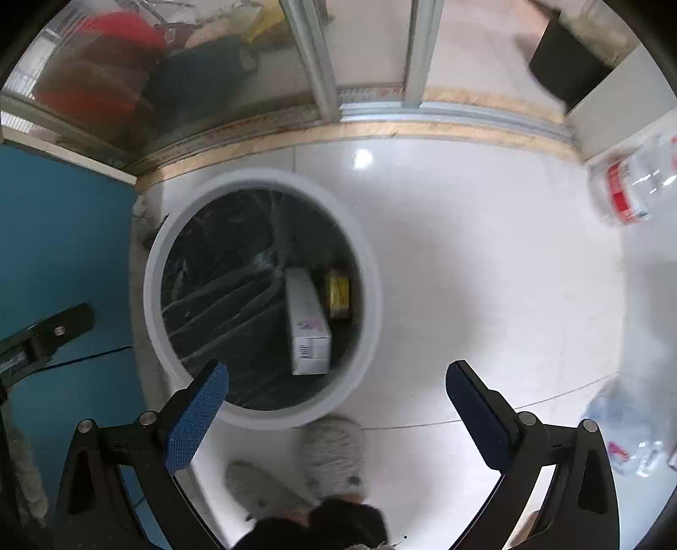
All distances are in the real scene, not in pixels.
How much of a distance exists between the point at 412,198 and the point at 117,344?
0.633 metres

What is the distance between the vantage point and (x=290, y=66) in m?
0.305

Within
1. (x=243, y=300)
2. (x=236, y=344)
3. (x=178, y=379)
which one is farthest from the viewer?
(x=243, y=300)

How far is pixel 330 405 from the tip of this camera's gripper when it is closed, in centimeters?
10.0

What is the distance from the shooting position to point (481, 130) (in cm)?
42.3

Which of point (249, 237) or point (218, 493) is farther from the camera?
point (218, 493)

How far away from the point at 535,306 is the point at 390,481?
0.492 meters

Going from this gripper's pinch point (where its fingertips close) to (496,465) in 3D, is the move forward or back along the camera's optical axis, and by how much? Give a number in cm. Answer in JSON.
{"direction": "back", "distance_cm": 7.1}

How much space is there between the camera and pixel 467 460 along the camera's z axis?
0.442m

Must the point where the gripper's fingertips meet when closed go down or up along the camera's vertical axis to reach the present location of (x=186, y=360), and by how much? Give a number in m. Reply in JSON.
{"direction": "down", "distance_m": 0.045}

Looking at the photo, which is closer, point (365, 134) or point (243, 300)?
point (243, 300)

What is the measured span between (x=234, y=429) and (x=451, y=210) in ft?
2.117

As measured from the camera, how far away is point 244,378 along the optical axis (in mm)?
276

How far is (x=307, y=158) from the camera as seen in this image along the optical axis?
18.41 inches

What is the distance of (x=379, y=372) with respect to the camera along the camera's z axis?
0.461 m

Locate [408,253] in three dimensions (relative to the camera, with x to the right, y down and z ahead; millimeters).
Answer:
(128, -60, 450)

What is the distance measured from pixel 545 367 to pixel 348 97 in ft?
2.331

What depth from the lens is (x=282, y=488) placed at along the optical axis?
0.483 metres

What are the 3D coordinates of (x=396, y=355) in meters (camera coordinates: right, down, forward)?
(0.109, 0.124, 0.457)

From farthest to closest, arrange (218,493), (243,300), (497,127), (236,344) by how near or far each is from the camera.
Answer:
(218,493)
(497,127)
(243,300)
(236,344)

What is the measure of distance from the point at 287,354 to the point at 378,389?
0.759 feet

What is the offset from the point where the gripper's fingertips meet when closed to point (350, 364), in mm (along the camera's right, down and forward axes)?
(10, 26, 76)

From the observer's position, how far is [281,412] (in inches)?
8.76

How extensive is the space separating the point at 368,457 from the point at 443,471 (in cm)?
18.7

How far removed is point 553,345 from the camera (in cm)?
41.6

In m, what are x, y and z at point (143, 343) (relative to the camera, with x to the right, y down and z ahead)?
(-0.438, 0.128, 0.465)
